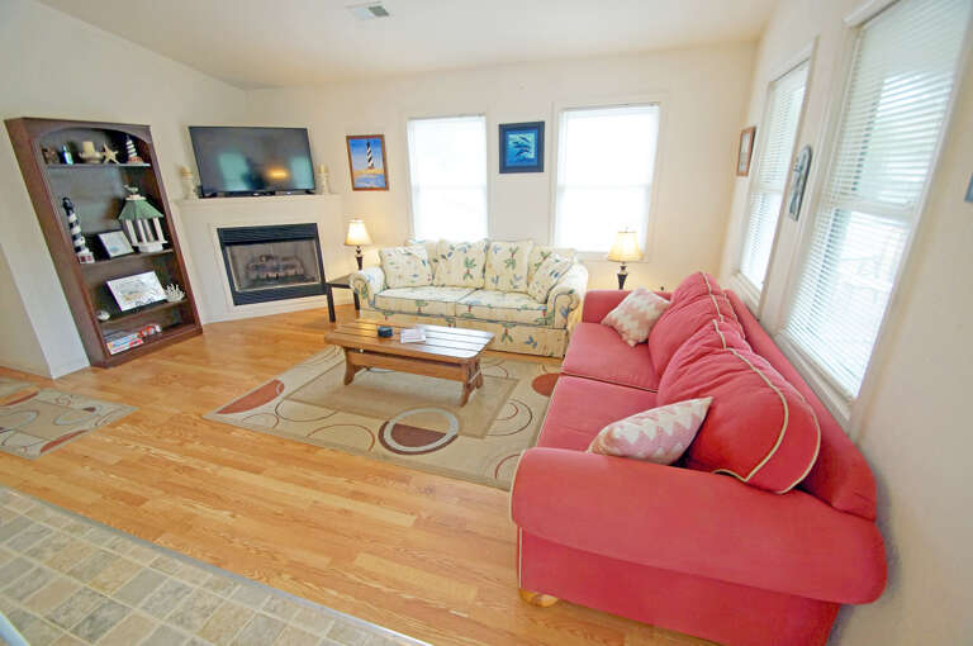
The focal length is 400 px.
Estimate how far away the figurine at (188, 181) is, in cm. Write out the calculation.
Edge pixels: (184, 166), (192, 199)
True span: about 35.2 cm
Span in pixels = sqrt((192 - 184)^2 + (199 - 166)^2) = 34 px
Depth = focal length * true span / span in pixels = 400 * 35.2 / 34 = 414.1 cm
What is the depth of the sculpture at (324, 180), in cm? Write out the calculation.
Edge pixels: (321, 162), (325, 195)
True span: about 38.0 cm
Span in pixels = sqrt((325 - 321)^2 + (195 - 162)^2) = 33 px
Depth = focal length * true span / span in pixels = 400 * 38.0 / 33 = 460.6 cm
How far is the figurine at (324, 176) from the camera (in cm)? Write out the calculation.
Edge pixels: (321, 162), (325, 195)
True span: about 38.0 cm
Span in pixels = sqrt((325 - 321)^2 + (195 - 162)^2) = 33 px
Depth = focal length * true span / span in pixels = 400 * 38.0 / 33 = 460.6 cm
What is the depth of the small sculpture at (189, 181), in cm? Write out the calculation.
Edge pixels: (184, 166), (192, 199)
True span: about 35.2 cm
Span in pixels = sqrt((192 - 184)^2 + (199 - 166)^2) = 34 px
Depth = focal length * true span / span in pixels = 400 * 35.2 / 34 = 414.1 cm
